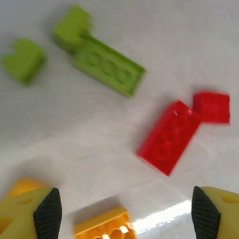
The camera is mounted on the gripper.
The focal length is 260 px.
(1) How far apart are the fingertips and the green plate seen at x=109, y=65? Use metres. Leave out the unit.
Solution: 0.166
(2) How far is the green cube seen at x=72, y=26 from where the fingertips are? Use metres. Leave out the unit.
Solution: 0.164
